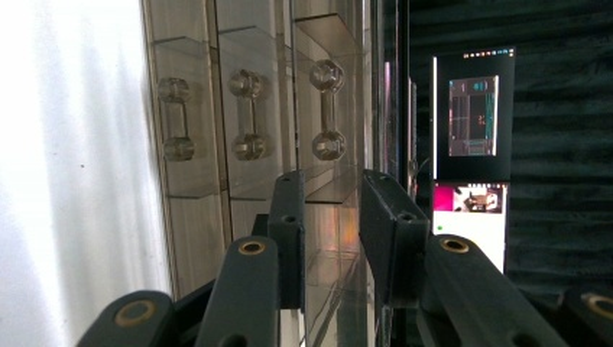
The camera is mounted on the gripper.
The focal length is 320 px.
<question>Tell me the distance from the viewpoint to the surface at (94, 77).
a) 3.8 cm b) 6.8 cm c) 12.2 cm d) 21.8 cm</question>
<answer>c)</answer>
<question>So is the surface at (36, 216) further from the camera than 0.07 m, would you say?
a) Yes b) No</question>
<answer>a)</answer>
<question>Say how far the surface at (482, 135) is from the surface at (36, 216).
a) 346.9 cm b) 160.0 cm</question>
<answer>b)</answer>
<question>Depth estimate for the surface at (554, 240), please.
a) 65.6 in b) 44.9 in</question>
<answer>a)</answer>
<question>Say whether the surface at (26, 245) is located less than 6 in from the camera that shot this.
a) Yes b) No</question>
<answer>a)</answer>
